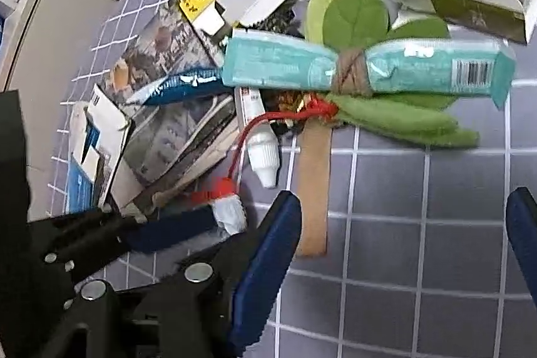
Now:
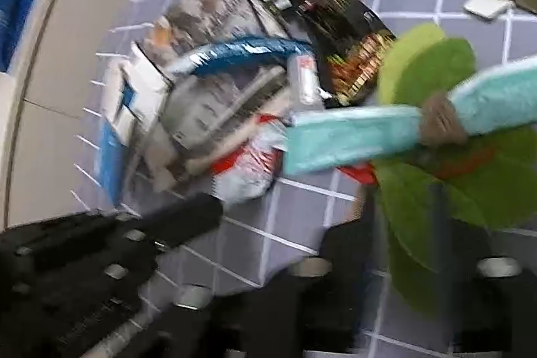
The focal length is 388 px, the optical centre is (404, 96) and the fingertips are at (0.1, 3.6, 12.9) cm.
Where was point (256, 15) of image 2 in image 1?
[206, 51]
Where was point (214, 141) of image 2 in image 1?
[177, 173]
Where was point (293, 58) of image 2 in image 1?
[238, 86]
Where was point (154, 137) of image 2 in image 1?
[119, 173]
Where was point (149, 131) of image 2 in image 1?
[114, 168]
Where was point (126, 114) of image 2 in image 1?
[92, 153]
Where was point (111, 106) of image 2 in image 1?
[77, 148]
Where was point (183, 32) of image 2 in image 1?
[140, 71]
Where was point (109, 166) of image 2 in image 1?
[79, 204]
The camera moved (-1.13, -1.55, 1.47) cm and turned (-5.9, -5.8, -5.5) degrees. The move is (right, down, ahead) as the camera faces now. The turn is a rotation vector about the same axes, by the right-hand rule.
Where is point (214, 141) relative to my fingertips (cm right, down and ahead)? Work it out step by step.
In image 1: (177, 173)
Lens distortion: too large to triangulate
Estimated depth ≈ 22.6 cm
Right of the camera ≈ -12.2 cm
Down from the camera ≈ 2.9 cm
From the fingertips = (right, down, depth) − fingertips = (-12.2, 2.9, 22.6) − (0.1, 3.6, 12.9) = (-12.3, -0.7, 9.7) cm
Between the fingers? no
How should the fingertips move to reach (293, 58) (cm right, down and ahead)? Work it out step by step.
In image 1: (238, 86)
Lens distortion: noticeable, but triangulation still works here
Corrected for the turn = (238, 86) rotated by (5.9, 5.8, 5.5) degrees = (285, 33)
Shift in y = 33 − 58 = -25 px
Pixels from centre = 33 − 96 = -63 px
Depth = (focal length × move down − pixels from centre × move ahead) ÷ shift = (388 × (-1.55) − (-63) × 1.47) ÷ (-25) = (-601.4 − (-92.61)) ÷ (-25) = -508.79 ÷ (-25) = 20.4 cm
Right of the camera ≈ -6.0 cm
Down from the camera ≈ -2.1 cm
From the fingertips = (right, down, depth) − fingertips = (-6.0, -2.1, 20.4) − (0.1, 3.6, 12.9) = (-6.1, -5.7, 7.5) cm
Between the fingers? no
